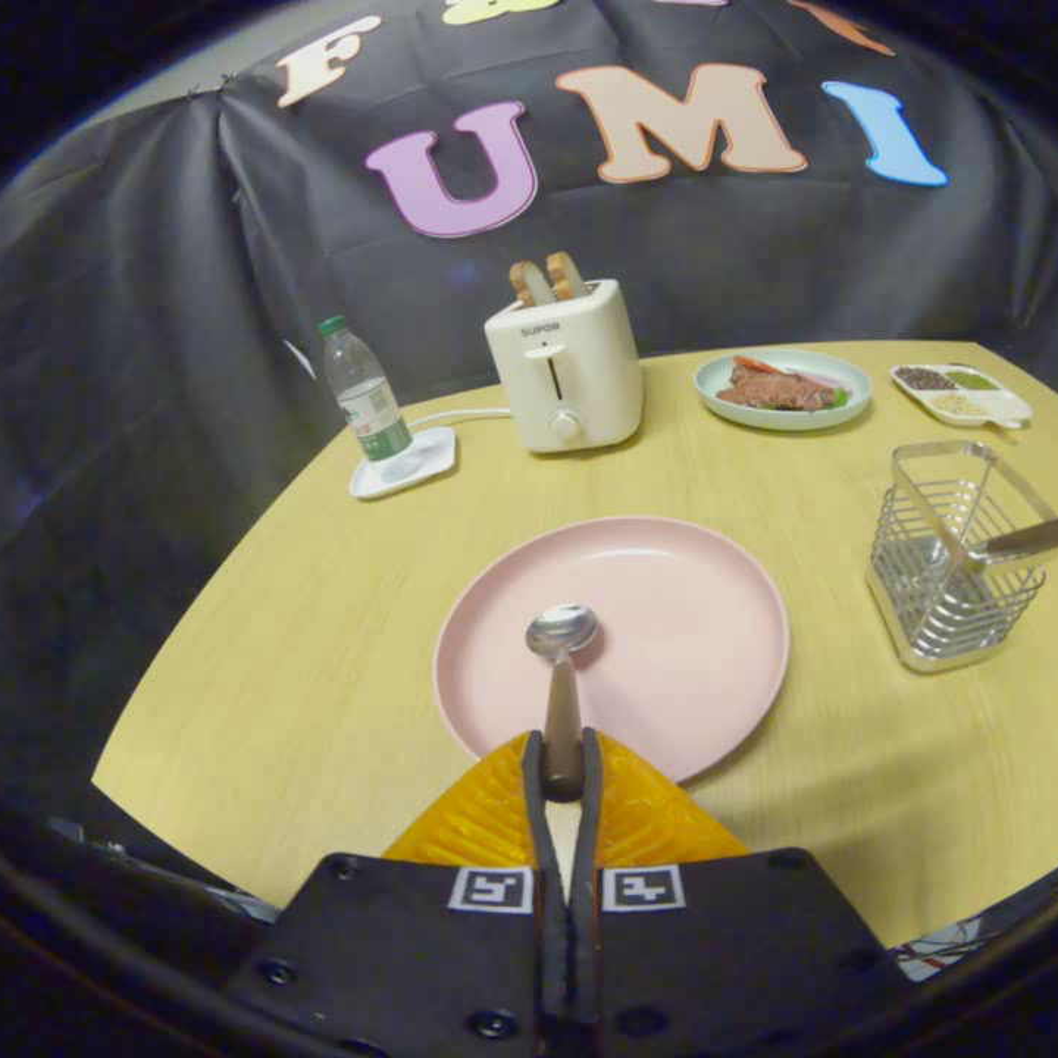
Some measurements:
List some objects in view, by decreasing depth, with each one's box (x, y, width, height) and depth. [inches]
white coaster: [348, 428, 109, 72]; 23.2 in
white divided sauce dish: [695, 348, 176, 83]; 21.7 in
plastic bottle: [317, 316, 94, 147]; 18.8 in
cooked meat steak: [717, 363, 121, 47]; 18.6 in
white toaster: [485, 279, 159, 174]; 17.0 in
utensil with brown handle: [525, 604, 73, 198]; 11.5 in
pink plate: [433, 517, 356, 265]; 10.9 in

